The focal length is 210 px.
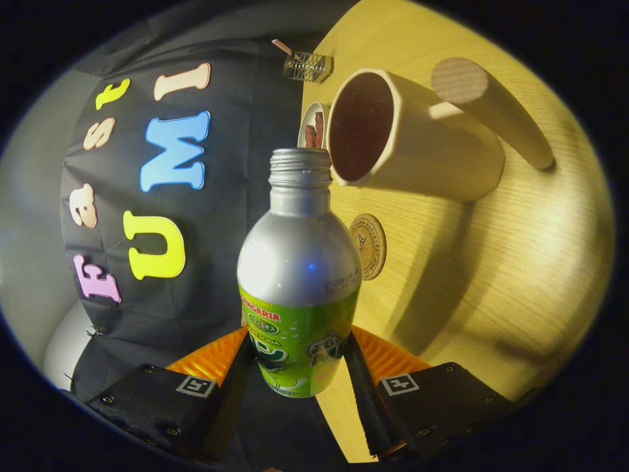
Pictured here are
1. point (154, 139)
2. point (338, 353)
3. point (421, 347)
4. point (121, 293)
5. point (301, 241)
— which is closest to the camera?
point (301, 241)

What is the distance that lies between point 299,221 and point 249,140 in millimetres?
721

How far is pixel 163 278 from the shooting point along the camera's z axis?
0.72 m

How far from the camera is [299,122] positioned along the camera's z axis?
0.68 m

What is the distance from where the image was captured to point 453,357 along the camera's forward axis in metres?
0.14

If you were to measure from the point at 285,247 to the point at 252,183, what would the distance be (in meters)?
0.69

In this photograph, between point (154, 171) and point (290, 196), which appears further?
point (154, 171)

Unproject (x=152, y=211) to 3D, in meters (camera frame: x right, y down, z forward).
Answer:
(-0.615, -0.117, 0.650)

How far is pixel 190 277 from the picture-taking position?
0.74m

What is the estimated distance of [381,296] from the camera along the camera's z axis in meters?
0.27

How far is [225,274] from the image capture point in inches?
30.20

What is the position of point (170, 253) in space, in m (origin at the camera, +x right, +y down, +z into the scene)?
(-0.563, 0.073, 0.702)

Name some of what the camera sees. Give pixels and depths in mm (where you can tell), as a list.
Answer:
- cup [431, 150]
- clear holder [305, 66]
- small dish [312, 126]: 438 mm
- wooden table [503, 262]
- round coaster [369, 246]: 289 mm

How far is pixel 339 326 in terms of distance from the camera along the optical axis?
0.10m

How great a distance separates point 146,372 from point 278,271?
86mm

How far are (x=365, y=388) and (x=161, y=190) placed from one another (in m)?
0.87

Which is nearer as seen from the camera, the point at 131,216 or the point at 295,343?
the point at 295,343

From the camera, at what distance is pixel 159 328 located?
759mm
